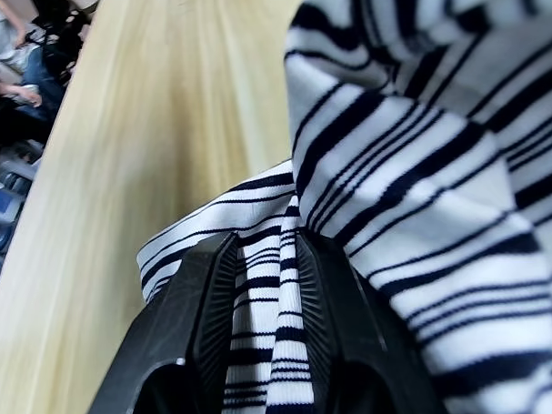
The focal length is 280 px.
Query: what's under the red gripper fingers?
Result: the gripper fingers are actually black, and there's fabric between and around them.
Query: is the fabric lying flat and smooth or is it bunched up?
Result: it's bunched up and creased, with part of it raised.
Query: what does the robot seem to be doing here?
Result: it seems to be handling a piece of clothing or cloth on a table, maybe to fold it or move it.
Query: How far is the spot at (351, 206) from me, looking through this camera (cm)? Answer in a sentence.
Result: Its depth is about 7.2 cm.
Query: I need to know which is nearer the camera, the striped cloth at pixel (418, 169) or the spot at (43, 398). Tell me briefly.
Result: Should be the striped cloth at pixel (418, 169).
